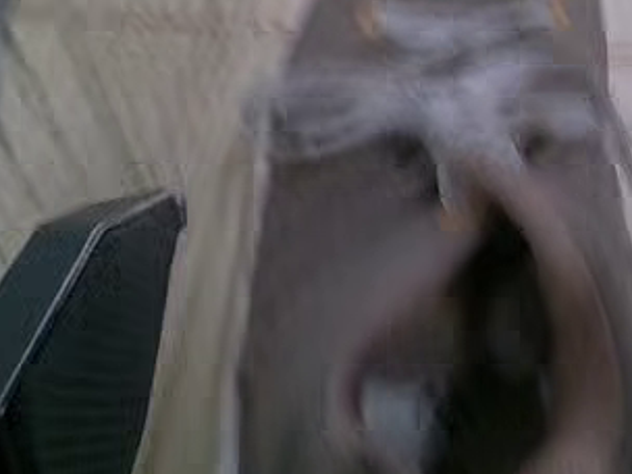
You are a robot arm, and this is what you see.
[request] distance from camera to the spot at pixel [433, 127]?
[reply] Approximately 11.9 centimeters
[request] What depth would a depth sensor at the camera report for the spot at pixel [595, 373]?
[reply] Approximately 9.6 centimeters
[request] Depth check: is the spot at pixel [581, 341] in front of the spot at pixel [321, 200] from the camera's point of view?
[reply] Yes
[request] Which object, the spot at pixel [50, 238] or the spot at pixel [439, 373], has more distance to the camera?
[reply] The spot at pixel [439, 373]
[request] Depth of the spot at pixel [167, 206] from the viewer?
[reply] Approximately 9.6 centimeters
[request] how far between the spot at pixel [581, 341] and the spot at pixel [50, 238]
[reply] Approximately 6.1 centimeters
